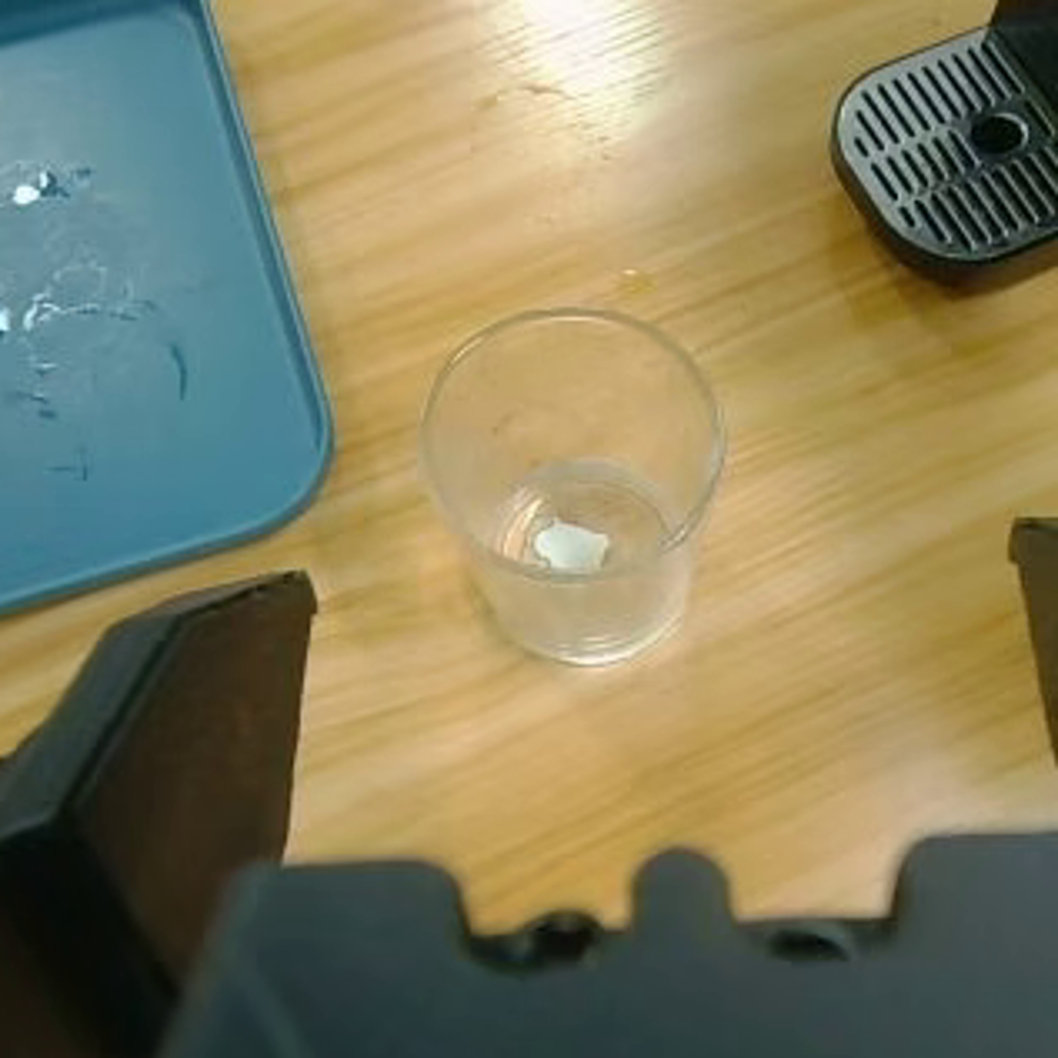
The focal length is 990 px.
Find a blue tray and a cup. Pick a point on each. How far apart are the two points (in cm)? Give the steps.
Blue tray: pixel (35, 378), depth ≈ 32.0 cm
Cup: pixel (575, 438), depth ≈ 32.2 cm
Gap in the image plane ≈ 17.6 cm
Depth gap = 32.2 - 32.0 = 0.2 cm
Total distance = √(gap in the image plane² + depth gap²) = √(17.6² + 0.2²) = 17.6 cm
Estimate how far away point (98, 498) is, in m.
0.309
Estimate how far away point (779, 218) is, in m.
0.349
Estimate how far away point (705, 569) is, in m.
0.312
